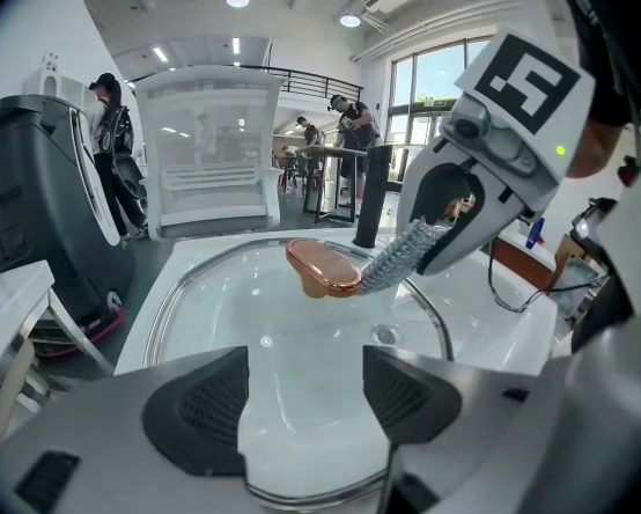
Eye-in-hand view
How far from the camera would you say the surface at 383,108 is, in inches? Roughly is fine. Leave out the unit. 148
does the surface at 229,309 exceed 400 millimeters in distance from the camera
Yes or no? No
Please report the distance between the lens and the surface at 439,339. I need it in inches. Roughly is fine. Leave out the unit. 7
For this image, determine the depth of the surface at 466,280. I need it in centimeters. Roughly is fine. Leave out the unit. 28
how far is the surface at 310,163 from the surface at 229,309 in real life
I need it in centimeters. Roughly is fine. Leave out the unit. 240
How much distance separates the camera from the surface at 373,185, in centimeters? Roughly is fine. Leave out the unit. 29
